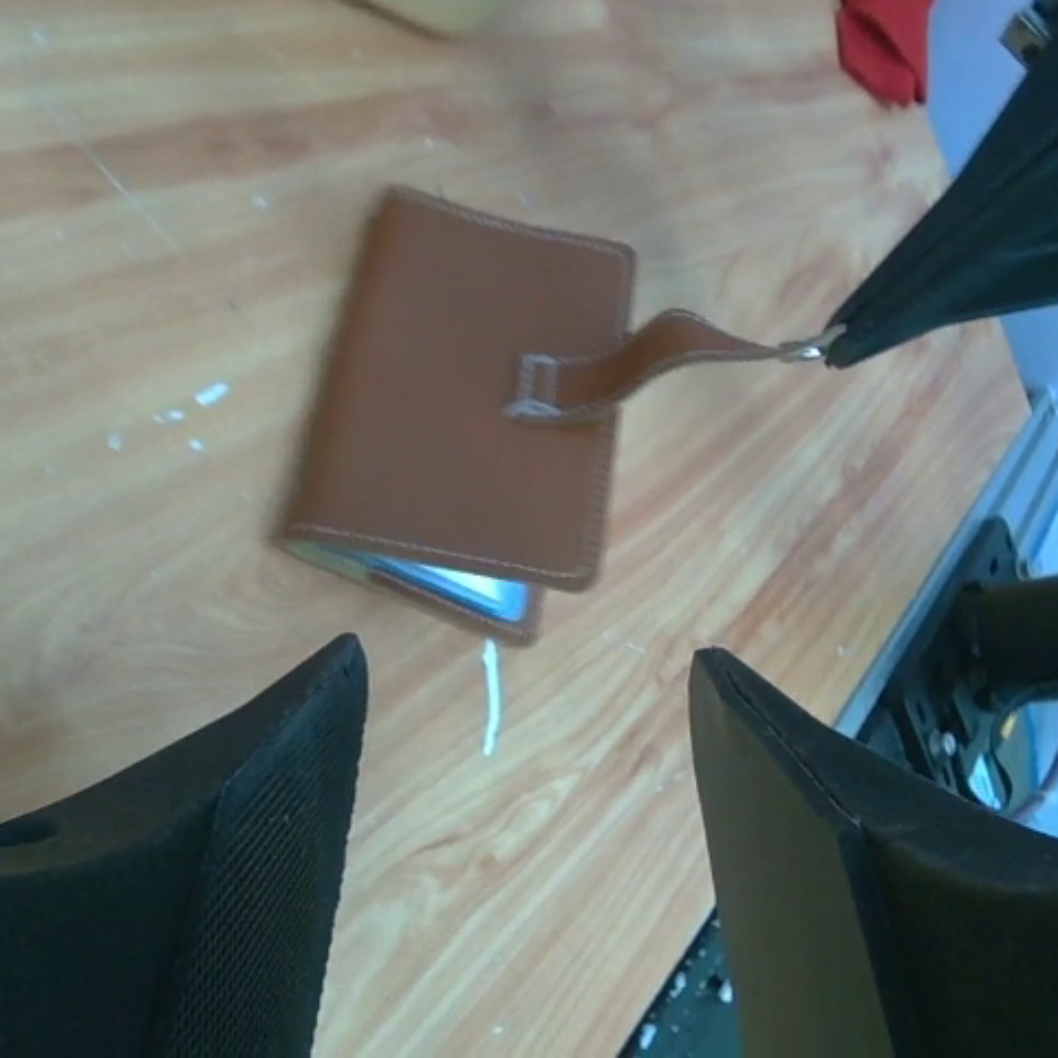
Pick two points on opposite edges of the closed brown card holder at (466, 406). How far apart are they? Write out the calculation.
Physical size ≈ 10.4 cm
Edge pixels: (439, 611), (588, 239)
Size in the image = √((588 − 439)² + (611 − 239)²) = 401 px
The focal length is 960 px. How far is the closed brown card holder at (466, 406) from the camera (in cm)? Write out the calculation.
Distance from the camera = focal length × physical size / size in the image = 960 × 10.4 / 401 = 24.9 cm
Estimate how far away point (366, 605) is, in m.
0.238
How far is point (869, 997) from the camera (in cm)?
7.0
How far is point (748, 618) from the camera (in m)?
0.361
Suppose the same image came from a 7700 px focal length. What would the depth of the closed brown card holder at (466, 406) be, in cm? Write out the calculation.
Distance from the camera = focal length × physical size / size in the image = 7700 × 10.4 / 401 = 199.7 cm
